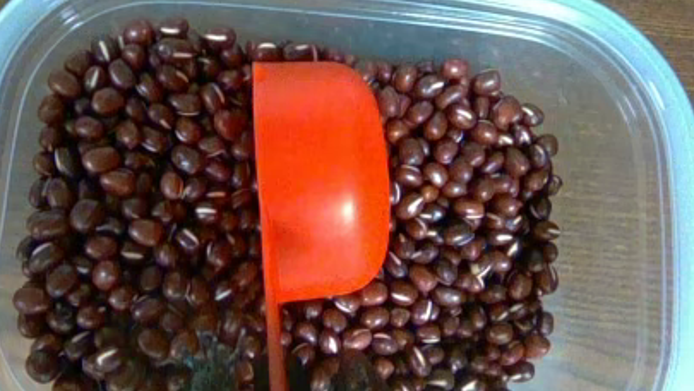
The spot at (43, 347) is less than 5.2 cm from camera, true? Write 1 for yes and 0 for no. 0
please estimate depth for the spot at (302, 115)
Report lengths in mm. 117 mm
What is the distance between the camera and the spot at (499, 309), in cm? 15.6 cm
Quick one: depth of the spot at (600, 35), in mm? 129 mm
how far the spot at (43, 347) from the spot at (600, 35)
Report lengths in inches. 5.6 in
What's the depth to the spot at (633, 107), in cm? 13.3 cm
